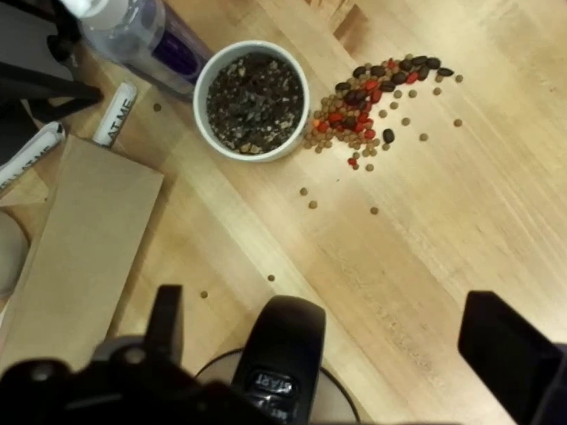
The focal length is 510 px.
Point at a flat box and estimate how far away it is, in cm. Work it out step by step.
Pixel: (83, 242)
Endpoints: (27, 258), (122, 293)
Size in the image = sqrt((122 - 27)^2 + (293 - 258)^2) = 101 px
Physical size: about 8.5 cm
Distance = focal length * physical size / size in the image = 510 * 8.5 / 101 = 42.9 cm
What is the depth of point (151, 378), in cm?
10.5
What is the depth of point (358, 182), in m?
0.393
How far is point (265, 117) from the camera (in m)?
0.365
